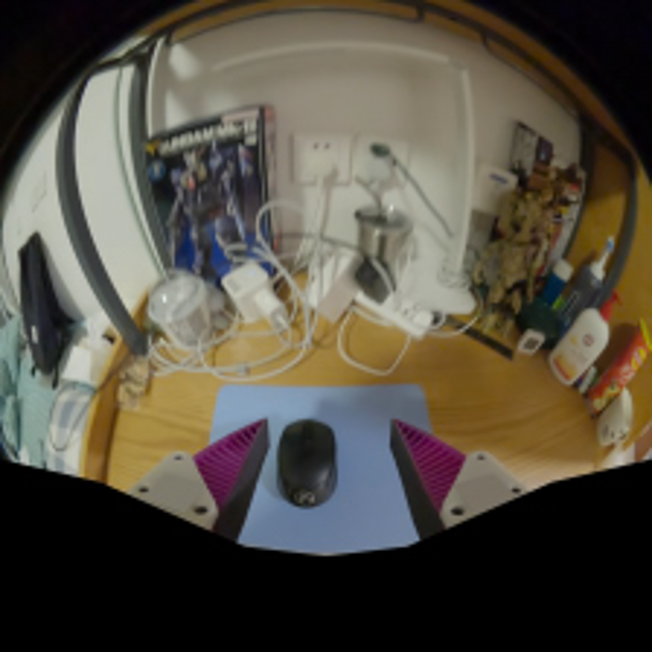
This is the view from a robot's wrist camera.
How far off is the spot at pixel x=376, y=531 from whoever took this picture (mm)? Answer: 193 millimeters
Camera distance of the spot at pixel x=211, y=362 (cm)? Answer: 33.4 centimeters
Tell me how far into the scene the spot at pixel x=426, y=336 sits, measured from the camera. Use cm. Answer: 36.9 centimeters
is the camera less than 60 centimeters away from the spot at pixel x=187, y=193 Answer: yes
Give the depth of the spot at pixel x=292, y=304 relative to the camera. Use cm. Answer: 40.7 centimeters
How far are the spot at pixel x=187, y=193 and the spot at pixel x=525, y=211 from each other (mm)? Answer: 496 millimeters
